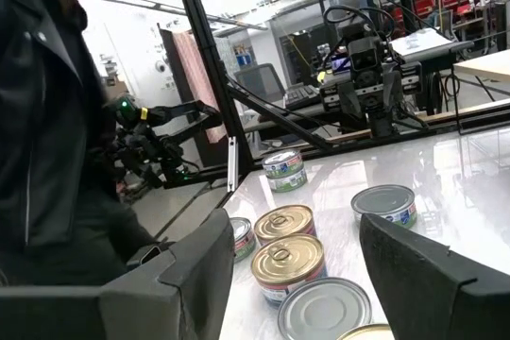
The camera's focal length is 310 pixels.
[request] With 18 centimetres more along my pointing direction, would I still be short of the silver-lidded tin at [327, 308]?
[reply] no
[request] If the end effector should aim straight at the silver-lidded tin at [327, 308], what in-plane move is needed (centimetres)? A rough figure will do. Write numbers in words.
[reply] right four centimetres and down sixteen centimetres
